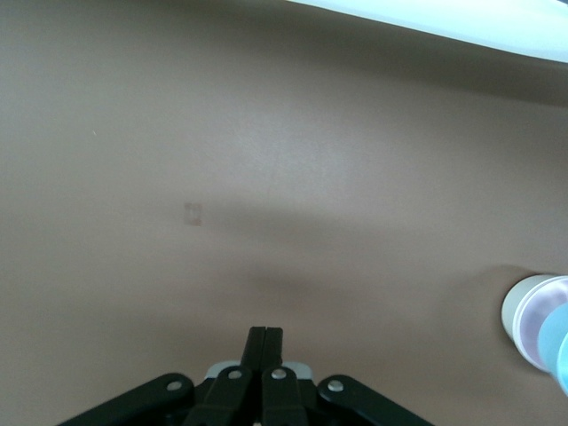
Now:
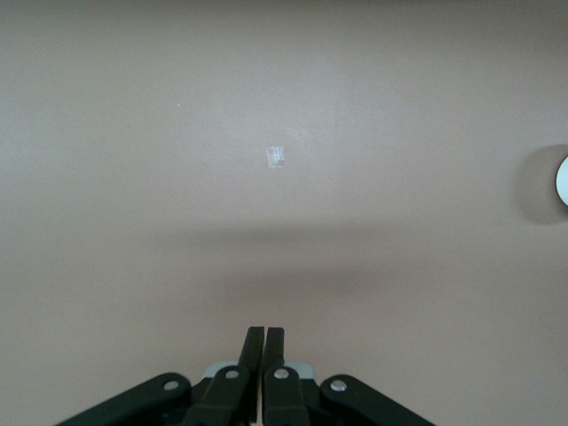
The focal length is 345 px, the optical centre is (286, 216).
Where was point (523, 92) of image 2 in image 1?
[483, 204]
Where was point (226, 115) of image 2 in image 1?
[145, 158]
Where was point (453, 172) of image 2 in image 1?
[390, 275]
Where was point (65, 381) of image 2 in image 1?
out of view
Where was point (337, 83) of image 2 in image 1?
[277, 149]
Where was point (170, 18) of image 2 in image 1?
[103, 36]
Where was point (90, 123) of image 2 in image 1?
out of view
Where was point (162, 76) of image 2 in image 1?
[82, 99]
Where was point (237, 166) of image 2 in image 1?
[147, 216]
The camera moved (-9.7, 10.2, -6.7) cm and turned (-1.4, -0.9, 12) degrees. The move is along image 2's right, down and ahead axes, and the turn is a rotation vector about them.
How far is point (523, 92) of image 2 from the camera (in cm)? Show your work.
Same point in image 1: (483, 204)
Lens distortion: small
Without the rotation = (483, 204) rotated by (1.4, 0.9, -12) degrees = (483, 154)
Parallax in y = 154 - 92 = 62 px
Pixels from centre = 154 - 216 = -62 px
Depth = (focal length × move down - pixels from centre × move ahead) / parallax = (345 × 10.2 - (-62) × (-6.7)) / 62 = (3519 - 415.4) / 62 = 3103.6 / 62 = 50.1 cm
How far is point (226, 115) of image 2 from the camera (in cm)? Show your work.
Same point in image 1: (145, 158)
Lens distortion: small
Without the rotation = (145, 158) rotated by (1.4, 0.9, -12) degrees = (141, 180)
Parallax in x = 141 - 226 = -85 px
Pixels from centre = 141 - 286 = -145 px
Depth = (focal length × move right - pixels from centre × move ahead) / parallax = (345 × (-9.7) - (-145) × (-6.7)) / (-85) = (-3346.5 - 971.5) / (-85) = -4318 / (-85) = 50.8 cm
